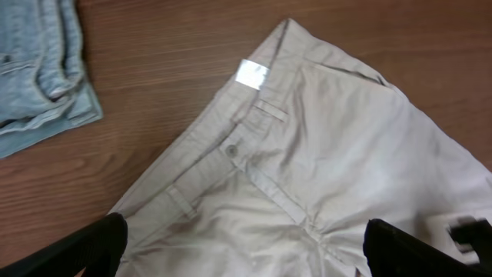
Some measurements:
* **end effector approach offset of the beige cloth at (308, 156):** 28cm.
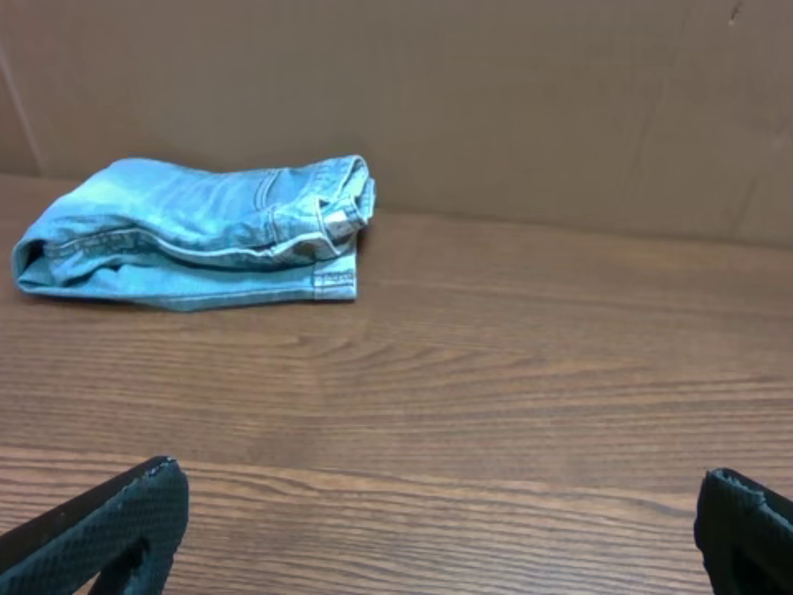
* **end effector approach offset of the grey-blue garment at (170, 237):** 32cm.
